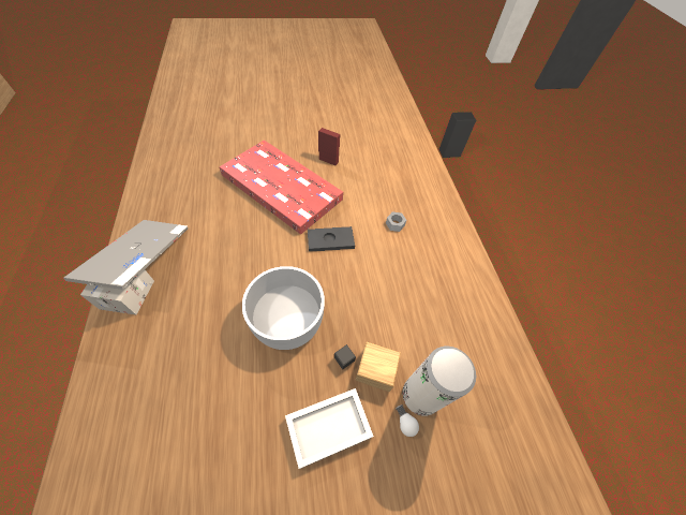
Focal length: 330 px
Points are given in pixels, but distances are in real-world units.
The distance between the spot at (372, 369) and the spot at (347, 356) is 0.04 metres.
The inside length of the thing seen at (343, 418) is 0.08 metres.
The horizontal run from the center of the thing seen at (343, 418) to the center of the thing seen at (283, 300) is 0.17 metres.
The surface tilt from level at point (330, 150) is 89°.
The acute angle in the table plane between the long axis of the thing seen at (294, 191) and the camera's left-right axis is 40°.
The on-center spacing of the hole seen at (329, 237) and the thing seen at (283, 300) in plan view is 0.16 metres.
